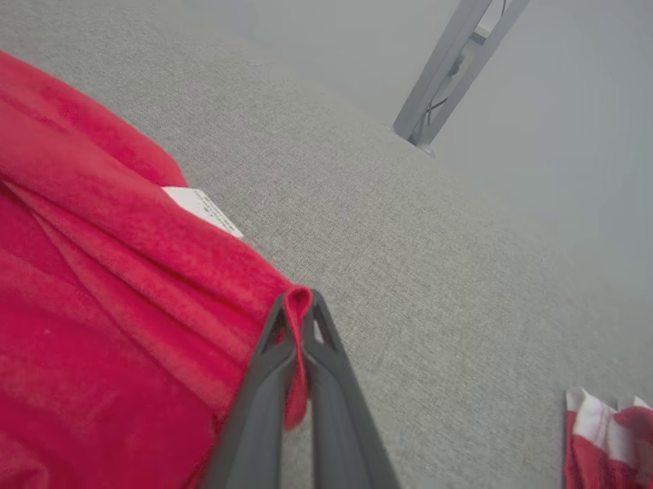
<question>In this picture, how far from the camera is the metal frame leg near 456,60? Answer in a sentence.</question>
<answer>The metal frame leg near 456,60 appears at a camera distance of 513mm.</answer>
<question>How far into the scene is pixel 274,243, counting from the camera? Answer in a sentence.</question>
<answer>The estimated depth of pixel 274,243 from the camera is 158mm.</answer>
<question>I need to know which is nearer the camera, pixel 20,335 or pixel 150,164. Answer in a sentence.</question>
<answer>Out of pixel 20,335 and pixel 150,164, closest to the camera is pixel 20,335.</answer>
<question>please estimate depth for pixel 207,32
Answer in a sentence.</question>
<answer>The estimated depth of pixel 207,32 from the camera is 294mm.</answer>
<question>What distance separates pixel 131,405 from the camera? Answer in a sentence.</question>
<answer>Pixel 131,405 lies at roughly 91mm from the camera.</answer>
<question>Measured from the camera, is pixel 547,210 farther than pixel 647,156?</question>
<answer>Yes</answer>
